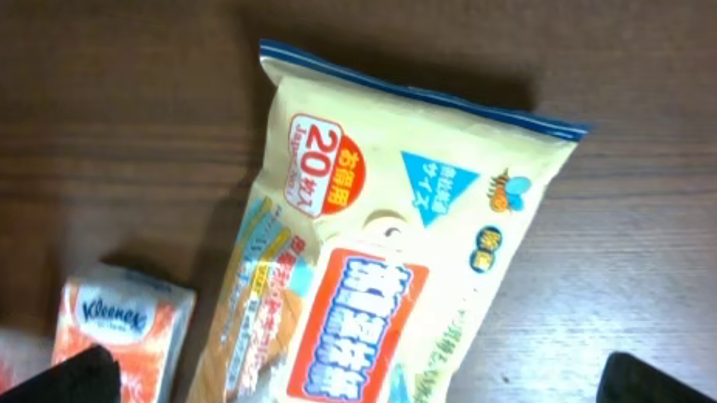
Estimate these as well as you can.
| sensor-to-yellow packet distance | 0.196 m |
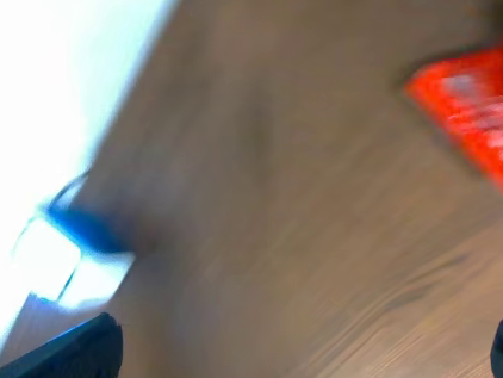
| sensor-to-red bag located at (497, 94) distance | 0.305 m |
